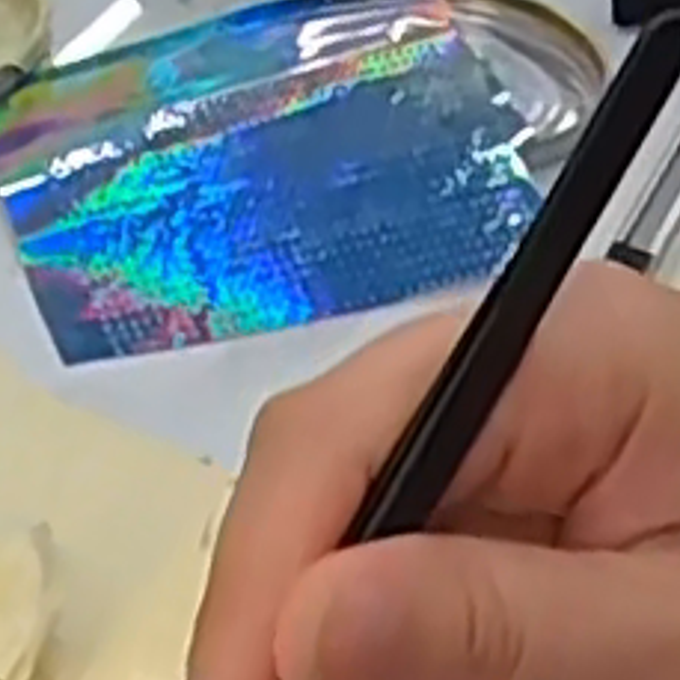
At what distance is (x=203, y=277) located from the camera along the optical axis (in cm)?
38.0

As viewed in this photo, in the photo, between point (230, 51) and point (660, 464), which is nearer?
point (660, 464)

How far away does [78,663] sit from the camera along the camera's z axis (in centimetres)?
29.6

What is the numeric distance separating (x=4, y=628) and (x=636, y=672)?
103mm

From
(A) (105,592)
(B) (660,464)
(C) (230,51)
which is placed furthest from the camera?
(C) (230,51)

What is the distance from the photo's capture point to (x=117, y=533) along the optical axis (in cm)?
32.1

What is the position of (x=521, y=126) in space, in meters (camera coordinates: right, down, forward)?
(0.045, -0.053, 0.420)

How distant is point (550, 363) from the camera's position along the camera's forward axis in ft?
0.683

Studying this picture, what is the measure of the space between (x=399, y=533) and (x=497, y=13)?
29.2cm

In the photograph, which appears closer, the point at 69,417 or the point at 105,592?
the point at 105,592

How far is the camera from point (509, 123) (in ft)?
1.371

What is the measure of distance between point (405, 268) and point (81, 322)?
0.076 m

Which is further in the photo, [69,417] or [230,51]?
[230,51]

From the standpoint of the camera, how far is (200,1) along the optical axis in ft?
1.567

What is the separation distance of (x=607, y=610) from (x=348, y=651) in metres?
0.035

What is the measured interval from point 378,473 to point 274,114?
22.4cm

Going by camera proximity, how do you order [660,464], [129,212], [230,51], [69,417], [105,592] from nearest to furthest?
[660,464] < [105,592] < [69,417] < [129,212] < [230,51]

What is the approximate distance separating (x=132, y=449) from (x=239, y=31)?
0.145m

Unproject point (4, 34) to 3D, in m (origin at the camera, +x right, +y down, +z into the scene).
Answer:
(-0.092, -0.084, 0.450)

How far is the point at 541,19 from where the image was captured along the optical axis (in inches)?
18.39

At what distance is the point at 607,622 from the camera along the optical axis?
204mm

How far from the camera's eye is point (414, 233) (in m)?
0.393

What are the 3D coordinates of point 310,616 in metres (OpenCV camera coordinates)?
(-0.003, 0.031, 0.186)
